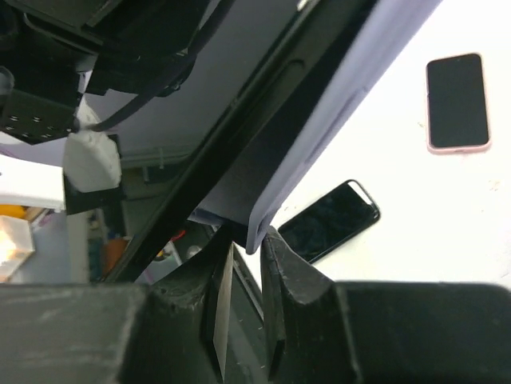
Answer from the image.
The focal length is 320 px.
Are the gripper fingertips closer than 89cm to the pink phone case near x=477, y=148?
yes
